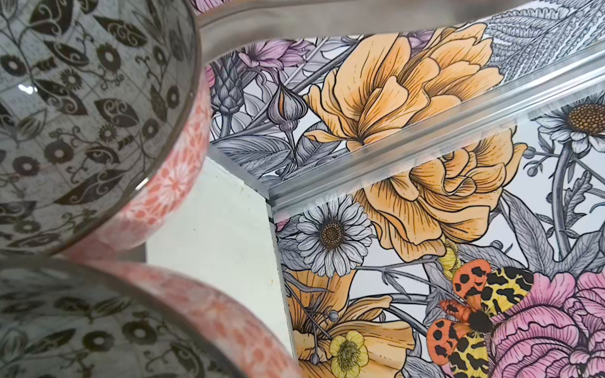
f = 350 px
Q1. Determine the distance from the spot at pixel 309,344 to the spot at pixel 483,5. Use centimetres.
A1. 44.2 cm

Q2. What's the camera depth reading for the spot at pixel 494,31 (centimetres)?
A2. 38.8 cm

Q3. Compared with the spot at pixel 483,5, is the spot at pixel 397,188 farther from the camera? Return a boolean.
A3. True

